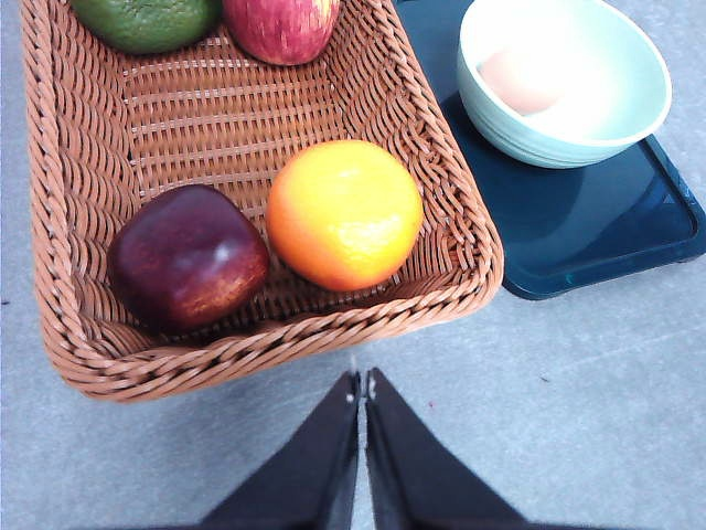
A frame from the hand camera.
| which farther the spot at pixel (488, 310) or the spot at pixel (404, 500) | The spot at pixel (488, 310). |
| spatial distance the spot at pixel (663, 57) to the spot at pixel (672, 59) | 0.9 centimetres. |
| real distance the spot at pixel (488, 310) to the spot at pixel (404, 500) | 23.3 centimetres. |
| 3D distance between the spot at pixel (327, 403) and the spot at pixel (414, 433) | 2.2 centimetres. |
